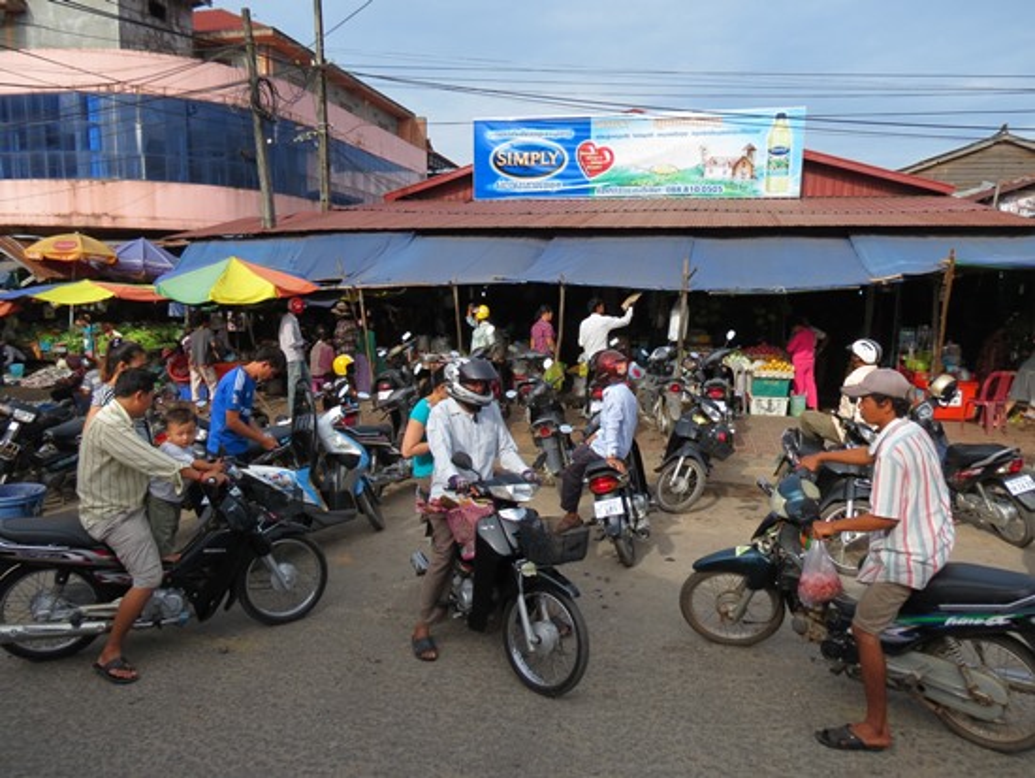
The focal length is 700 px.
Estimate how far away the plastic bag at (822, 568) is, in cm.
311.9
